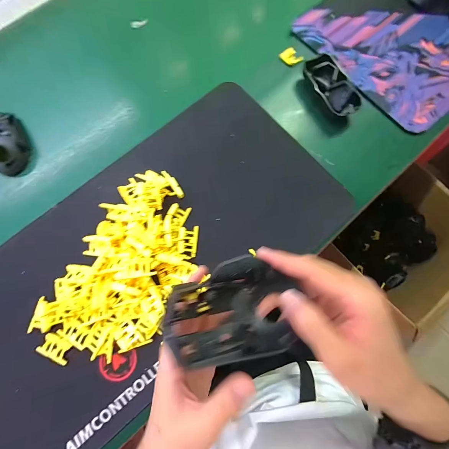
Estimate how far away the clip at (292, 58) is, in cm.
39.3
